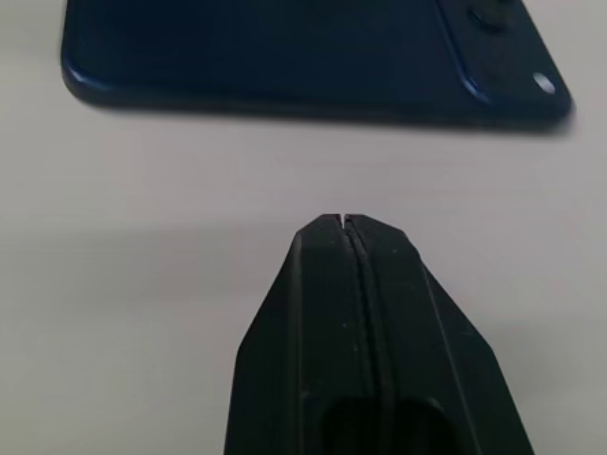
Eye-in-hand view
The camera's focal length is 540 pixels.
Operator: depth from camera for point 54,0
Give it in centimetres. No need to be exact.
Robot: 16 centimetres
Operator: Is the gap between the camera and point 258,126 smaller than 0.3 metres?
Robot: yep
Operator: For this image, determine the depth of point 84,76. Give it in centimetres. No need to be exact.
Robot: 14 centimetres
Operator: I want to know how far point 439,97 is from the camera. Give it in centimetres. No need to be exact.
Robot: 18 centimetres
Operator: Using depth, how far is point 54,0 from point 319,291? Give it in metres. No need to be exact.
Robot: 0.15 metres
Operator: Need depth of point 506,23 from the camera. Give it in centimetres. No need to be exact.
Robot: 20 centimetres
